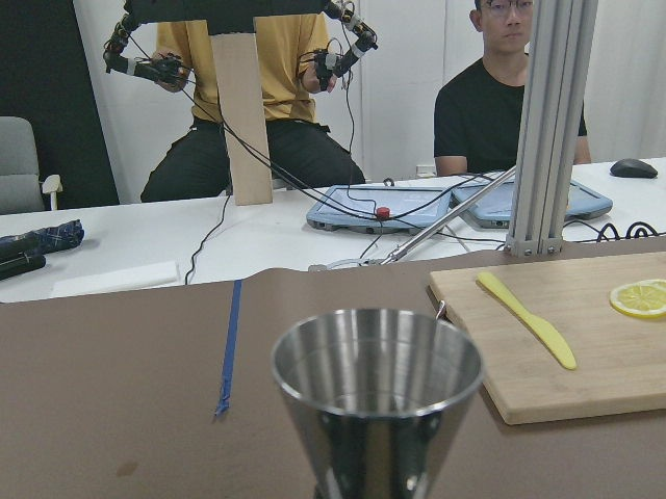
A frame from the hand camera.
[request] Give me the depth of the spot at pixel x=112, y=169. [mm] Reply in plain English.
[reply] The spot at pixel x=112, y=169 has a depth from the camera of 2345 mm.
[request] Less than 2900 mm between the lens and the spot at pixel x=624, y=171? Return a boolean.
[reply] True
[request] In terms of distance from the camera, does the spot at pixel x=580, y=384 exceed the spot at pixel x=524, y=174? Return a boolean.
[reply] False
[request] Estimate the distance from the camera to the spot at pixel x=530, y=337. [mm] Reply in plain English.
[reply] The range from the camera to the spot at pixel x=530, y=337 is 461 mm.
